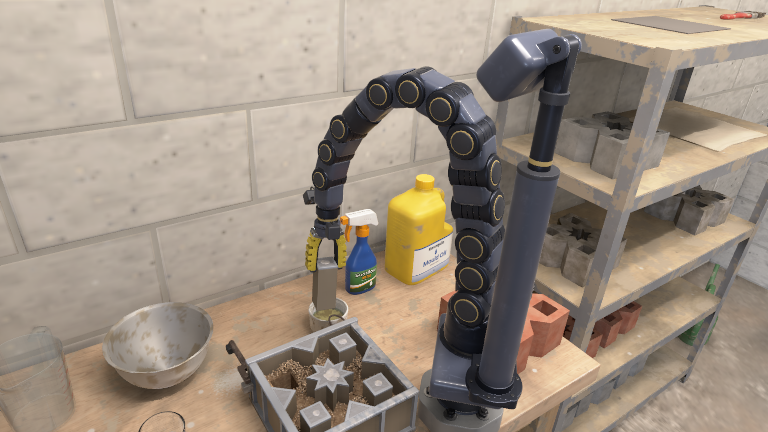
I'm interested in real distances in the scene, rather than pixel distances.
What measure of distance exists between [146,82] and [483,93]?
0.88 meters

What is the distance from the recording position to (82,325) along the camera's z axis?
1086 millimetres

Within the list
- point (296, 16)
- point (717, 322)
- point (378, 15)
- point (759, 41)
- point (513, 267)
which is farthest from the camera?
point (717, 322)

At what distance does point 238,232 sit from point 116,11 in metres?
0.52

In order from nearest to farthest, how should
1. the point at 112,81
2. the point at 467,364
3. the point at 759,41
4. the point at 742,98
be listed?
1. the point at 467,364
2. the point at 112,81
3. the point at 759,41
4. the point at 742,98

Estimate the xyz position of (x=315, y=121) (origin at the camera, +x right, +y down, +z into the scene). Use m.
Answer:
(-0.157, -0.217, 1.191)

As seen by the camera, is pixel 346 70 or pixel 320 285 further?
pixel 346 70

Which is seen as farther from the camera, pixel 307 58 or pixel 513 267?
pixel 307 58

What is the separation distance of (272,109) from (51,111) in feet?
1.33

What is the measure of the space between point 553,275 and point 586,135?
1.416ft

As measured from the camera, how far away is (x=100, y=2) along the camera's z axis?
2.827ft

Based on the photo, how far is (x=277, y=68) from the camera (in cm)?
108.4

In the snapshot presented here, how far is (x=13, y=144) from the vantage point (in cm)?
87.8

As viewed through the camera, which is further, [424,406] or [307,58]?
[307,58]

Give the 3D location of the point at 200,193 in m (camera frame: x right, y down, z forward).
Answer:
(-0.392, -0.048, 1.107)

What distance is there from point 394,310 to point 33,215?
2.527ft

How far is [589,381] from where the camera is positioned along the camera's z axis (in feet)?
3.73

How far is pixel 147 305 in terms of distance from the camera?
115.2 centimetres

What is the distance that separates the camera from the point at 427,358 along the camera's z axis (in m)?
1.12

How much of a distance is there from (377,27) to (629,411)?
1.75m

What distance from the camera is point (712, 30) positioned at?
134.5cm

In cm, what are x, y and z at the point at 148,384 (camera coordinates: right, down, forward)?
(-43.3, 31.0, 95.3)

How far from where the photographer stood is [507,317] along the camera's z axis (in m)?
0.73
